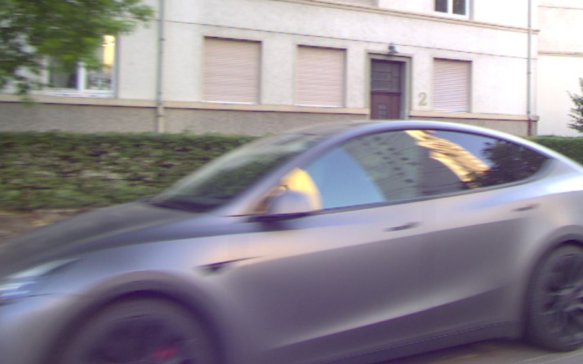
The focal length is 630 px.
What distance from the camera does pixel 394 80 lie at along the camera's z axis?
1994 cm

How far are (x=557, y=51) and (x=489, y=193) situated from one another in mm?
25517

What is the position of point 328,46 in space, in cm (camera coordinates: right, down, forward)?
(111, -385, 1835)

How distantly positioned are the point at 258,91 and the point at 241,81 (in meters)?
0.53

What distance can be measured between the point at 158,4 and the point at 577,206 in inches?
539

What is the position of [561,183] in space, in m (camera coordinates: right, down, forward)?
(1.98, 0.02, 4.42)

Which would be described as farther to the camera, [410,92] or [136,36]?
[410,92]

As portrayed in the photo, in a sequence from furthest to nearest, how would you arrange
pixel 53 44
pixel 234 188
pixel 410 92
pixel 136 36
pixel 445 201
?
1. pixel 410 92
2. pixel 136 36
3. pixel 53 44
4. pixel 445 201
5. pixel 234 188

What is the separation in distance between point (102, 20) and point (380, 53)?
11692 mm

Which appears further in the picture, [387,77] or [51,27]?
[387,77]

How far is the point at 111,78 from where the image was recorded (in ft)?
52.9

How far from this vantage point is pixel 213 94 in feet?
56.2

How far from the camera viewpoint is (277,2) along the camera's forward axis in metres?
17.4

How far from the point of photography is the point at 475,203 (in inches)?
159

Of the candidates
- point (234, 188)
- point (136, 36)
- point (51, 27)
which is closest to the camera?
point (234, 188)

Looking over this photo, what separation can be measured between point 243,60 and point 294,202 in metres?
14.4

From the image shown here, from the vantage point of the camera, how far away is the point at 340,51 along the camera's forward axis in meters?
18.5

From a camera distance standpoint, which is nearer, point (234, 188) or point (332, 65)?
point (234, 188)

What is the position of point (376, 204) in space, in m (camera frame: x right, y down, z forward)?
(0.51, 0.13, 3.73)

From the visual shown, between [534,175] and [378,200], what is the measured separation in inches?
57.2

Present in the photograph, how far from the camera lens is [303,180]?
5134 mm

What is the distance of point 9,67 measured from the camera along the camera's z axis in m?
9.75

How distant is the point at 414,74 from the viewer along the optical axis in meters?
19.4
